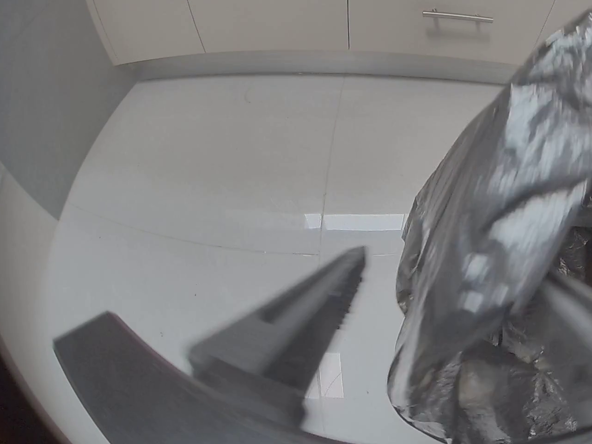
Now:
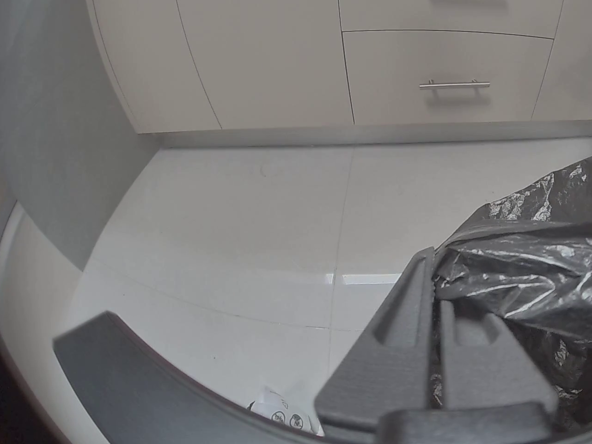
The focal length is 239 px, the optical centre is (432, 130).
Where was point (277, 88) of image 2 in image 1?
[271, 6]
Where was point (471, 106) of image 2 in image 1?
[470, 42]
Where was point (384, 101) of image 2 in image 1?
[383, 26]
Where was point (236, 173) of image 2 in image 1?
[218, 101]
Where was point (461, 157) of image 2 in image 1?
[454, 95]
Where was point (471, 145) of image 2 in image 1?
[463, 85]
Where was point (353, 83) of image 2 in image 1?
[353, 5]
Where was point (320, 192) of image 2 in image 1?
[308, 119]
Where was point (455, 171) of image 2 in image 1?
[448, 107]
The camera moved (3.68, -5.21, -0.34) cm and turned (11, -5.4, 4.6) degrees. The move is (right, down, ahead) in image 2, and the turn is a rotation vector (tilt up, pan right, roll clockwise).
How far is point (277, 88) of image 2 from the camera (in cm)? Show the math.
Same point in image 1: (271, 6)
Lens distortion: too large to triangulate
Depth by eye ≈ 47.1 cm
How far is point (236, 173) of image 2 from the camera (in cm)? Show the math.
Same point in image 1: (218, 101)
Lens distortion: too large to triangulate
Depth by eye ≈ 53.6 cm
